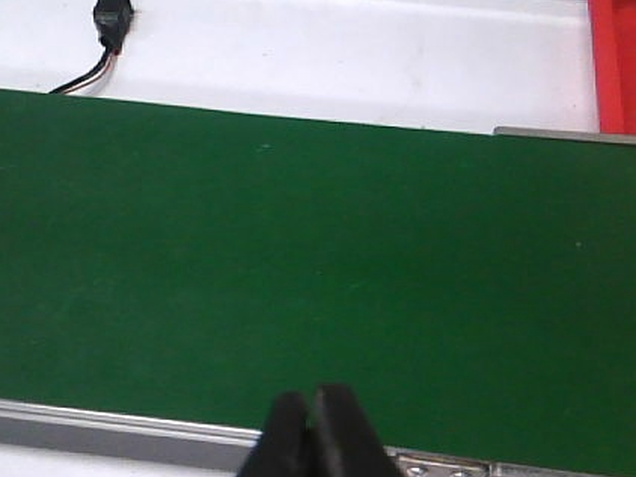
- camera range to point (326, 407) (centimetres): 10.5
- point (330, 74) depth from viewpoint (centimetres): 44.6
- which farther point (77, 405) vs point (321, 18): point (321, 18)
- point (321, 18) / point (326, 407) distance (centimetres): 39.9
